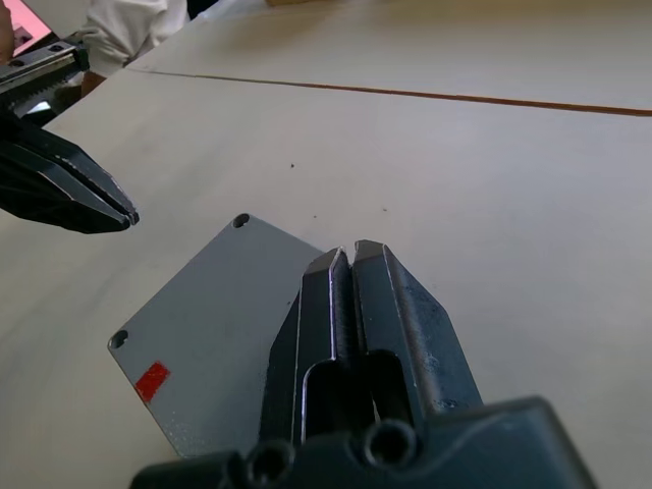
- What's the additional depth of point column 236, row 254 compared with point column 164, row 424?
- 3.2cm.
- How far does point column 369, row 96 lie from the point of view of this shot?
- 27.8cm.
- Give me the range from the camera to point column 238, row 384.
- 10.5cm.
